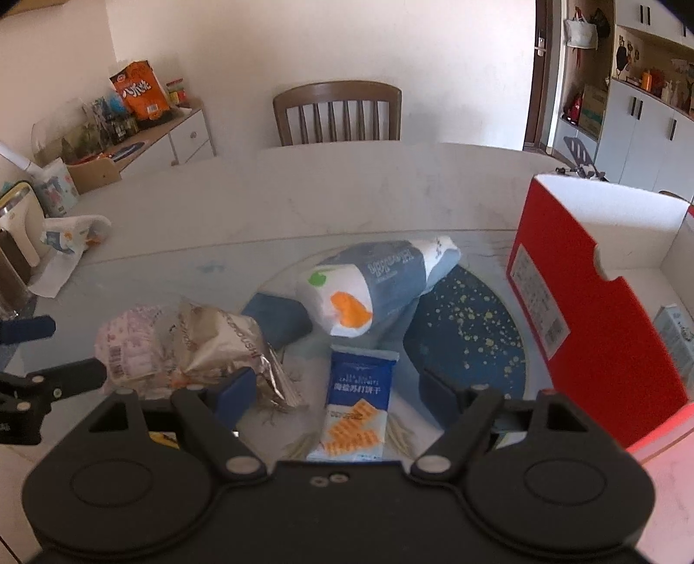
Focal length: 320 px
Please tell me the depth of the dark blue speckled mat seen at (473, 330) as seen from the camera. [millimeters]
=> 253 millimeters.
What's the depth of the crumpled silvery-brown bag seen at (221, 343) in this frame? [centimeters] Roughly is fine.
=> 19 centimeters.
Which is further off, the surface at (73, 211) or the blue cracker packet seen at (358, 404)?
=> The surface at (73, 211).
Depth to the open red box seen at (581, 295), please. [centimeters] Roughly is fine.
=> 17 centimeters.
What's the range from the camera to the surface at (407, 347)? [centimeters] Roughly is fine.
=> 25 centimeters.
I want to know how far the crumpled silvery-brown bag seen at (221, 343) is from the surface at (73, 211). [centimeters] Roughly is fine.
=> 68 centimeters.
